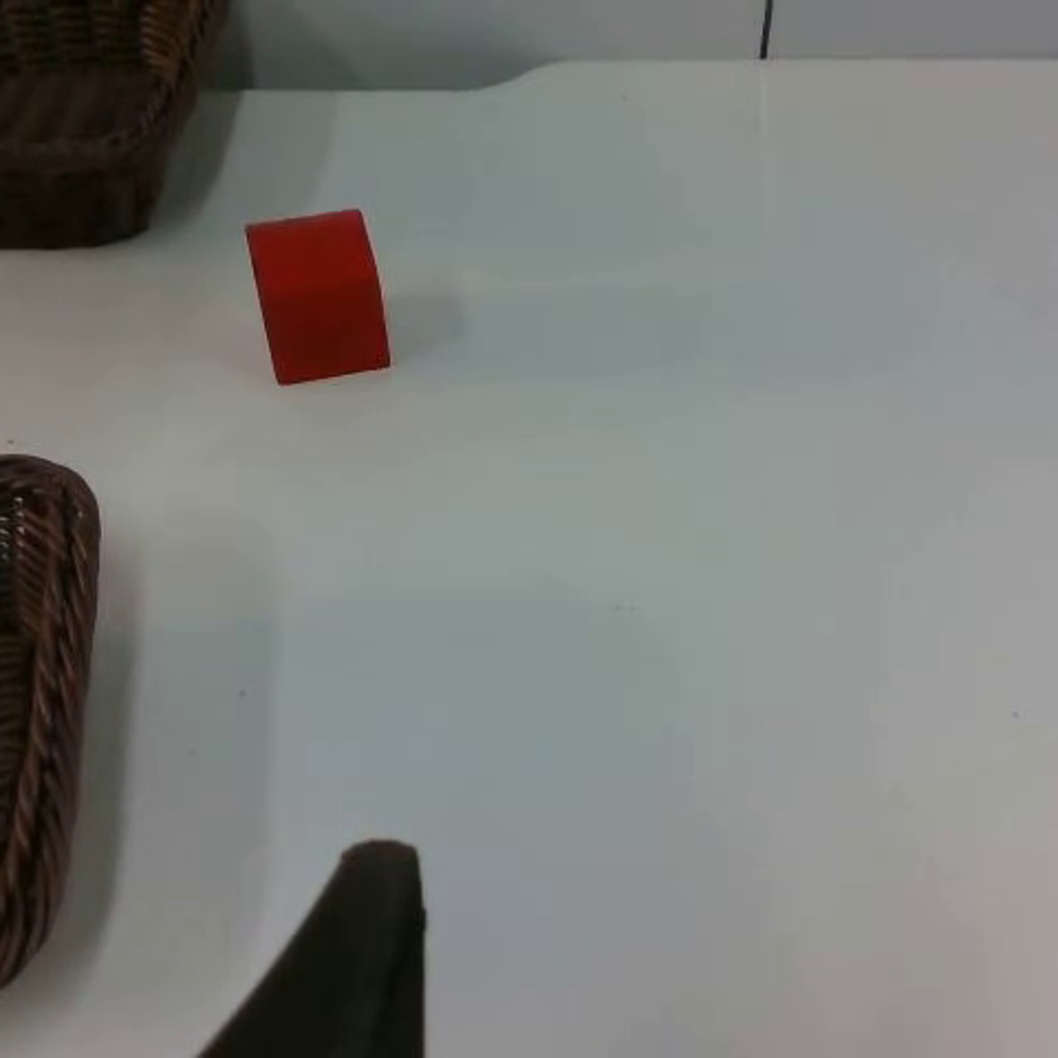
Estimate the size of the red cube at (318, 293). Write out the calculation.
True size: about 6.5 cm
Edges: (305, 217), (334, 375)
Apparent size = sqrt((334 - 305)^2 + (375 - 217)^2) = 161 px
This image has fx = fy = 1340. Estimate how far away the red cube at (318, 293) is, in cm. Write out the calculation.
Depth = focal length * true size / apparent size = 1340 * 6.5 / 161 = 54.1 cm
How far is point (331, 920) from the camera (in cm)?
9.9
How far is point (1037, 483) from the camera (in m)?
0.51
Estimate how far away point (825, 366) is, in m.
0.56
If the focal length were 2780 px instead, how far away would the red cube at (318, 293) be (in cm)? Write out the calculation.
Depth = focal length * true size / apparent size = 2780 * 6.5 / 161 = 112.2 cm
